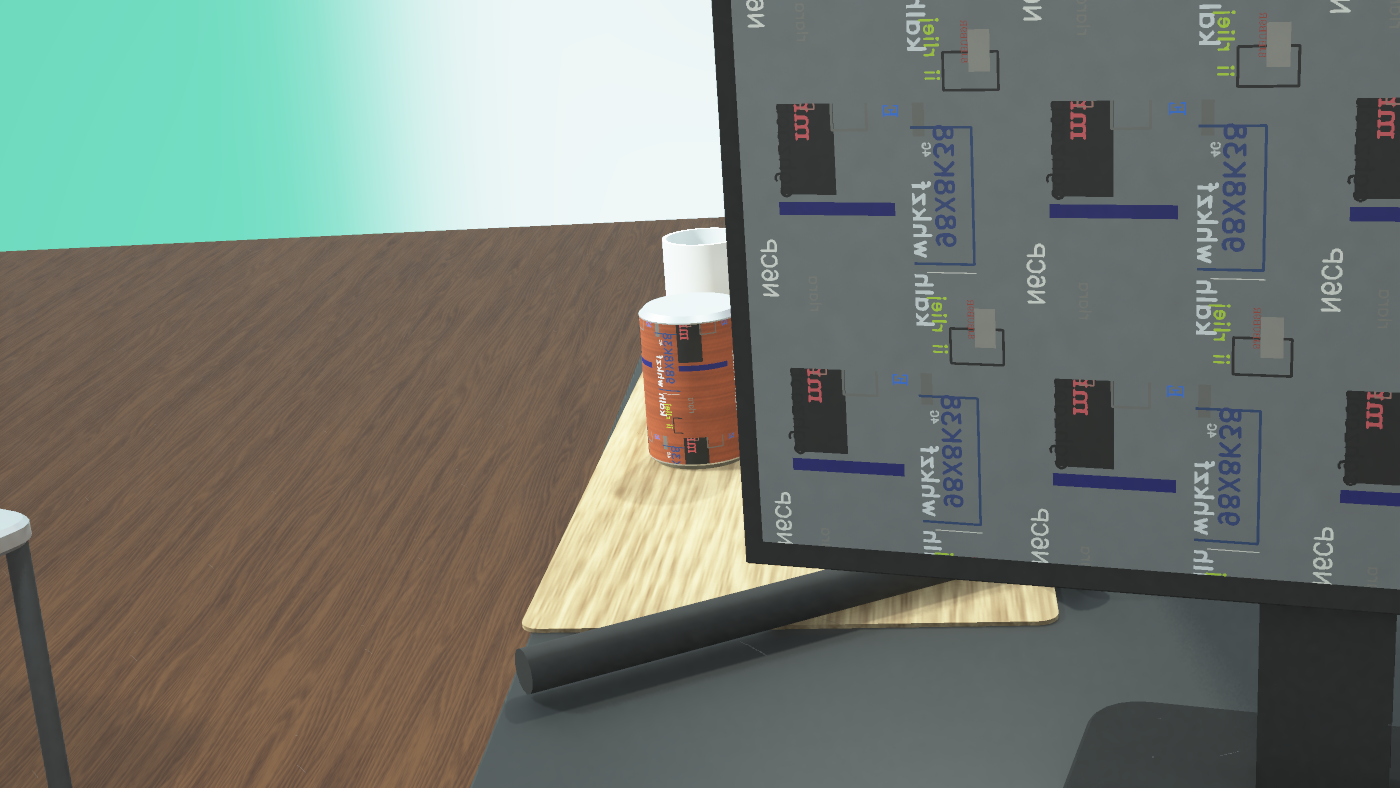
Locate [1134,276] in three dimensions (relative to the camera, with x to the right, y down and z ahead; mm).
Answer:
(178, -48, 785)

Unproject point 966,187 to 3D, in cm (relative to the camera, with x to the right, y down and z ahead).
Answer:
(11.1, -8.6, 79.9)

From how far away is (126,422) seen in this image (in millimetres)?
4233

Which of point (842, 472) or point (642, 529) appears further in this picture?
point (642, 529)

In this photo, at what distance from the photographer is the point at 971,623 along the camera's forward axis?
1055mm

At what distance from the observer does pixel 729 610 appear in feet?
3.40

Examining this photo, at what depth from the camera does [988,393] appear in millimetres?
822

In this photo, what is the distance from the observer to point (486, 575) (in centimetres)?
323.0

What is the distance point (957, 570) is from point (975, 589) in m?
0.25

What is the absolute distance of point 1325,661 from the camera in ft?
2.67

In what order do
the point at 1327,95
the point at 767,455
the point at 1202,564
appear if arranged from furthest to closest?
1. the point at 767,455
2. the point at 1202,564
3. the point at 1327,95

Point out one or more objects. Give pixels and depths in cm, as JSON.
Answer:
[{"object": "can", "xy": [689, 380], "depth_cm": 130.7}]

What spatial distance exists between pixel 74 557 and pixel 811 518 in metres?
2.84

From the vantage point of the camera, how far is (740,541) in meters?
1.19

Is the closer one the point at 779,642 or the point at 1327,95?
the point at 1327,95

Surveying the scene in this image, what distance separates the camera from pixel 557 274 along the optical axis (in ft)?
17.53

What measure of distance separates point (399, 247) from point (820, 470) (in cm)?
508.3

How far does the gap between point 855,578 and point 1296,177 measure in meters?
0.40
